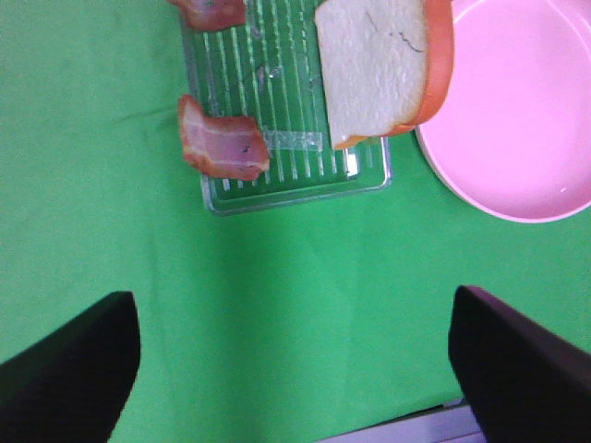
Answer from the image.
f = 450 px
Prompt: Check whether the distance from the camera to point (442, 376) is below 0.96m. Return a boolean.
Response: True

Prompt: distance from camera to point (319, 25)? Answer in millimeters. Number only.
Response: 347

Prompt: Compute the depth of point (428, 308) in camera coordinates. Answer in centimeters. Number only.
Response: 39.4

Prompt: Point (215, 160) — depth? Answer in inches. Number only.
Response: 13.5

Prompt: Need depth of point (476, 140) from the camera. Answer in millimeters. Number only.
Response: 386

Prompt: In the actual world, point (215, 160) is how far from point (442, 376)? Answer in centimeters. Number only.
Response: 27.1

